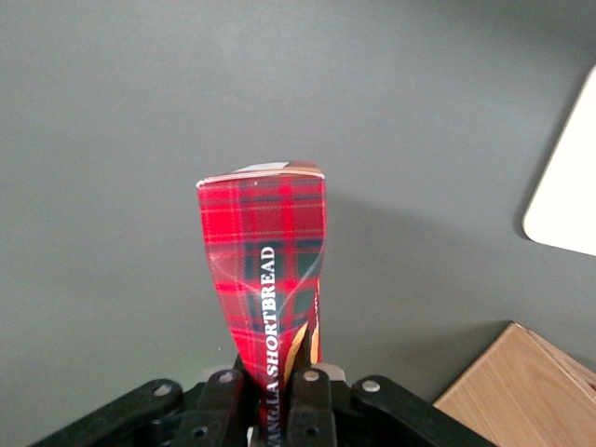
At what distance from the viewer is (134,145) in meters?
0.518

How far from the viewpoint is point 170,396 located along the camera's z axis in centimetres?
10.8

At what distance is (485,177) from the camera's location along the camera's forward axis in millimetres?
522

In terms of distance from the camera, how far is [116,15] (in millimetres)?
462

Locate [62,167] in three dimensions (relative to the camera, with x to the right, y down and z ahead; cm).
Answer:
(-35.2, -9.1, 53.1)

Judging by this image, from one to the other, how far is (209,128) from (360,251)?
291 millimetres

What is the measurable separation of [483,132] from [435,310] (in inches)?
11.34

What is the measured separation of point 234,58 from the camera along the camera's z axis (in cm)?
47.6

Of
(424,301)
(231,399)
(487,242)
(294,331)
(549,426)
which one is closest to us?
(231,399)

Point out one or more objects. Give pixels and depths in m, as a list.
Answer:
- box [265,270]: 0.127 m

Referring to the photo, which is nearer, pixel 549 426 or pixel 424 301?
pixel 549 426

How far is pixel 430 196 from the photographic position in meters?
0.533

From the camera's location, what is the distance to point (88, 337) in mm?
633

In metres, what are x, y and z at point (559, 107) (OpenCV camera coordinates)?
(0.351, -0.164, 0.488)

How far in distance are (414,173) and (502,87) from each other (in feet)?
0.518

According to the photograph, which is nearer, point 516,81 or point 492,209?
point 516,81

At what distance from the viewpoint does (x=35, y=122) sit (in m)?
0.511

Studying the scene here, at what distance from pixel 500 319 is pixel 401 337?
165mm
